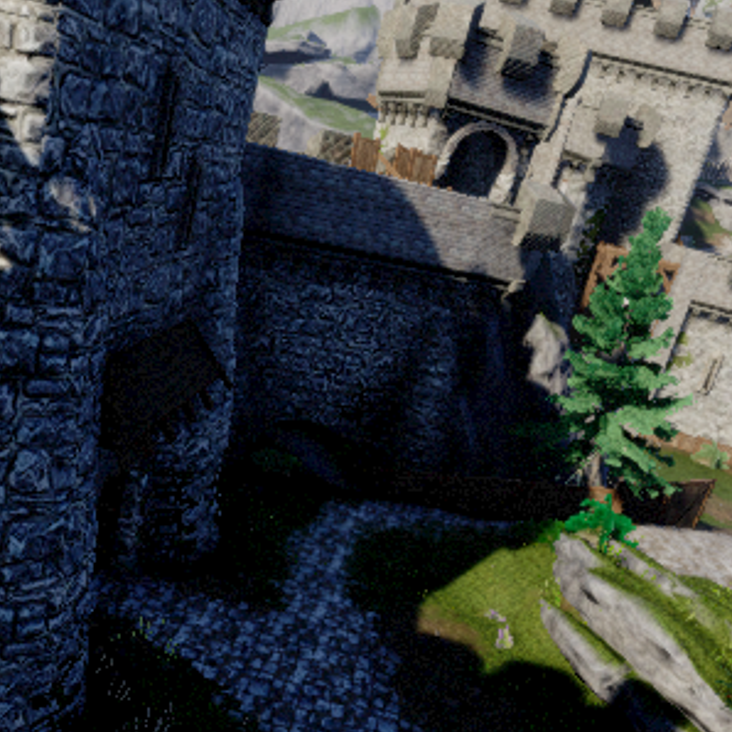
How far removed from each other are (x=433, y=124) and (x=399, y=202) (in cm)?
633

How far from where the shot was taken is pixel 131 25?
1159 cm

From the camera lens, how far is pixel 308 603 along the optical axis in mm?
19624

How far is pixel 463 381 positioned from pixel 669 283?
21.1m

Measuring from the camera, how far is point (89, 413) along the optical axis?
38.6 feet

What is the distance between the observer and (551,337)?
31695 mm

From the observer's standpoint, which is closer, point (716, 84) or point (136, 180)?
point (136, 180)

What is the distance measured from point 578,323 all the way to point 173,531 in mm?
15412

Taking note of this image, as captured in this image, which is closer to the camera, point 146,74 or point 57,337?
point 57,337

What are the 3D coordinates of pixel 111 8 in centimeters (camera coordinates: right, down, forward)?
(-354, -490, 1086)

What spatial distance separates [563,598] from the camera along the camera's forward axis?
21.4m

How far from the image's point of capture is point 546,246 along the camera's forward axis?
2971 centimetres

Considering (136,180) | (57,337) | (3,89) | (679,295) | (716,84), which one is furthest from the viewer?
(716,84)

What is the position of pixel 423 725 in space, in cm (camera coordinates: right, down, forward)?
(117, 759, 1625)

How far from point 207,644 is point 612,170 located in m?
39.1

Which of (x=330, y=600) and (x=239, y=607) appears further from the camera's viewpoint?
(x=330, y=600)

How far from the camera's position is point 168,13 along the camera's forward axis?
503 inches

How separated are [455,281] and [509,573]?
444 inches

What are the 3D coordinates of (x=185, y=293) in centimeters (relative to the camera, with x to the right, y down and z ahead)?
(-413, -161, 1759)

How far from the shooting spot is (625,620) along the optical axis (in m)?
18.7

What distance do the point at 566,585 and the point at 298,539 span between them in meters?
7.58

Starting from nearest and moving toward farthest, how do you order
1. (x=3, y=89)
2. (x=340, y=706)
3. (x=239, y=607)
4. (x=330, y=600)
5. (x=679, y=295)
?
1. (x=3, y=89)
2. (x=340, y=706)
3. (x=239, y=607)
4. (x=330, y=600)
5. (x=679, y=295)

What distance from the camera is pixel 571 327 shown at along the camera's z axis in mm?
52448
